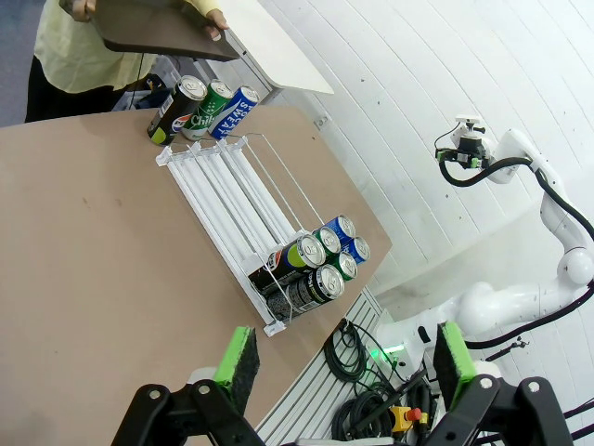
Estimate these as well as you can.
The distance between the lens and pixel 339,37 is 194.8 cm.
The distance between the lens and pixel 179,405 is 9.4 cm.
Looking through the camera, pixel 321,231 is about 56.8 cm away.
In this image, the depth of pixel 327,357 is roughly 83.8 cm.
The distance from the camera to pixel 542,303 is 70.9 cm.
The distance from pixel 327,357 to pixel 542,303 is 60.3 cm.
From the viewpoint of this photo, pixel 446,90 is 174.2 cm away.
